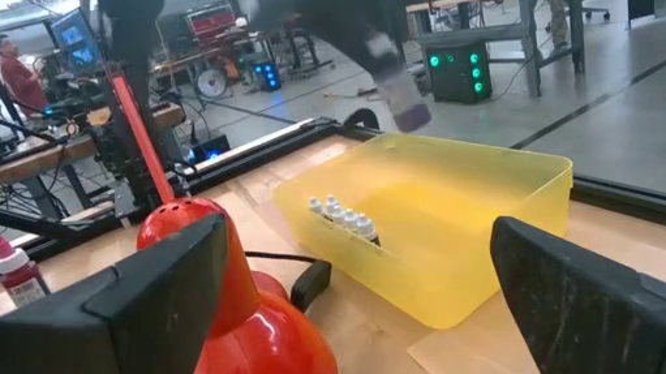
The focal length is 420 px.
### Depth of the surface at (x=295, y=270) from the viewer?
Approximately 44.8 cm.

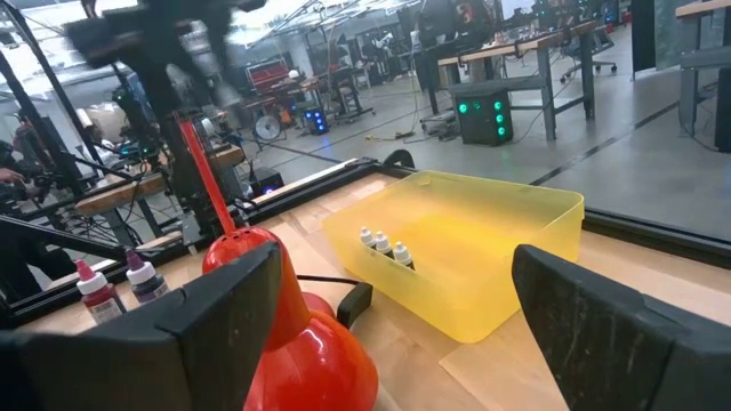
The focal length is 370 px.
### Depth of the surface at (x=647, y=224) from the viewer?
Approximately 37.3 cm.

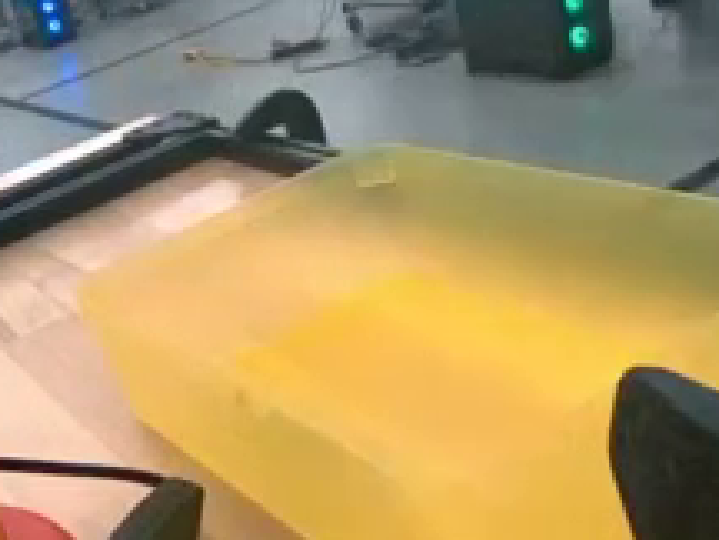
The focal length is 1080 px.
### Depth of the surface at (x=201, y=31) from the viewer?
Approximately 421.7 cm.

